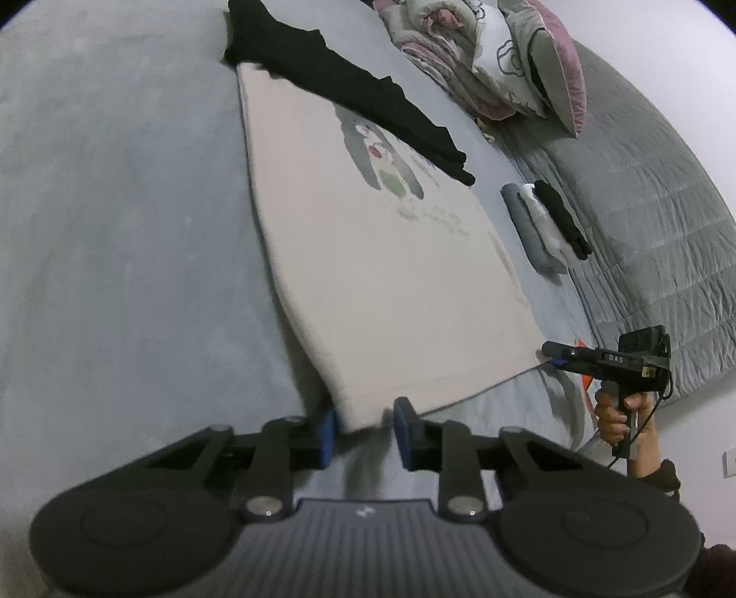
Find a black sleeve. Give the pixel, then the depth in mm. <349, 87>, 310mm
Estimate how far from the lens the spot at pixel <533, 125> is. Roughly is fine. 964mm.
What is the distance between the camera and the cream shirt at <368, 276>? Roughly is fine. 210mm.
